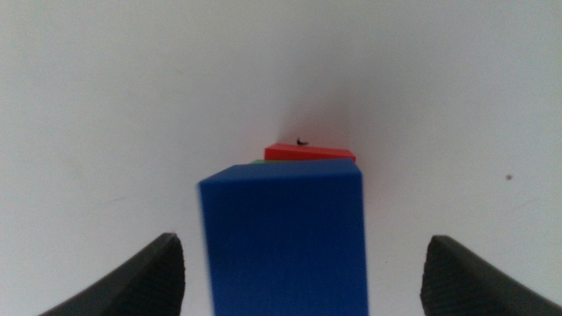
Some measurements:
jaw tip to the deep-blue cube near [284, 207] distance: 3 cm
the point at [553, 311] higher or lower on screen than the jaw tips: lower
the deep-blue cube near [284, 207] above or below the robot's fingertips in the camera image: above
